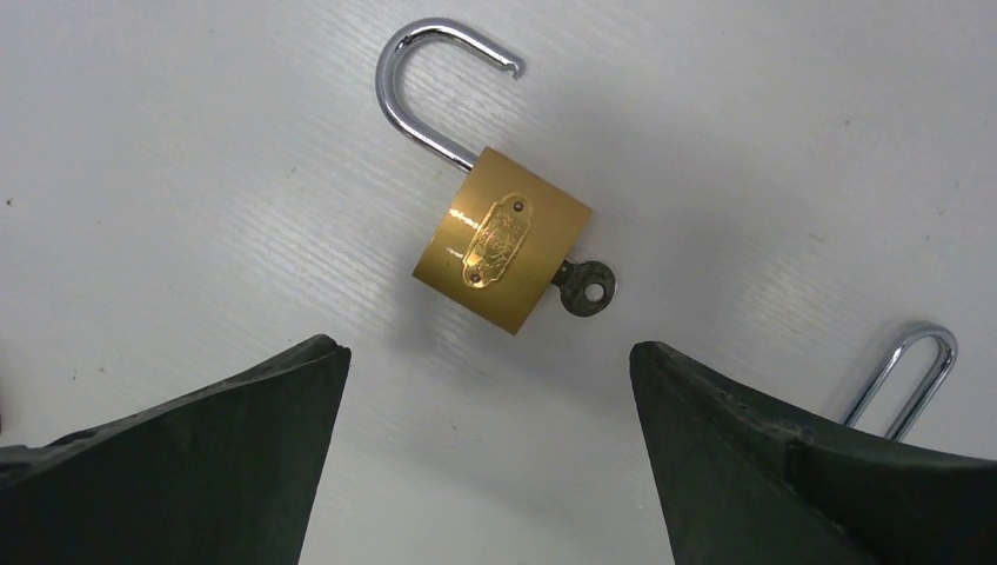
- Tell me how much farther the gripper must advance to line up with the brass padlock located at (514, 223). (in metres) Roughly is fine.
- around 0.03 metres
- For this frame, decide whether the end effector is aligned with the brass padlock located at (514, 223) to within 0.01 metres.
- nope
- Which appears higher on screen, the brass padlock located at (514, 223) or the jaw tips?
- the brass padlock located at (514, 223)
